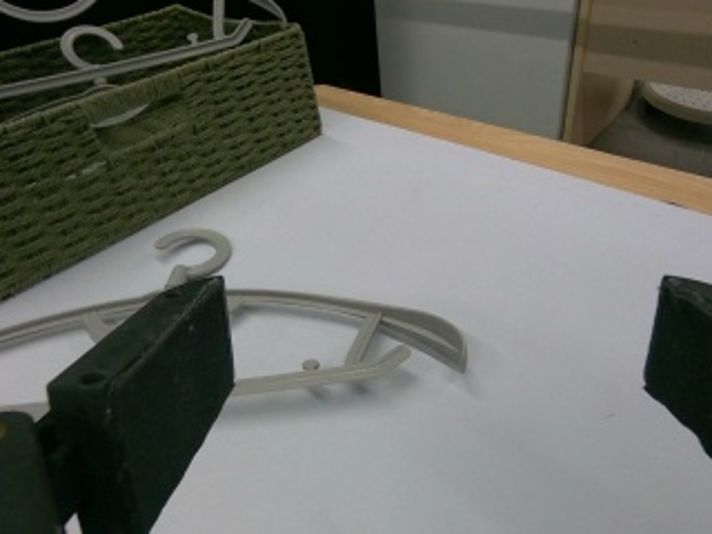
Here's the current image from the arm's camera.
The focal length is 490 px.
- the spot at pixel (176, 243) vs the spot at pixel (644, 150) farther: the spot at pixel (644, 150)
- range to the spot at pixel (58, 190): 0.408 m
- estimated depth of the spot at pixel (555, 38): 1.332 m
- the spot at pixel (121, 477) distance from the spot at pixel (555, 38): 1.557 m
- the spot at pixel (499, 443) observed depth: 0.251 m
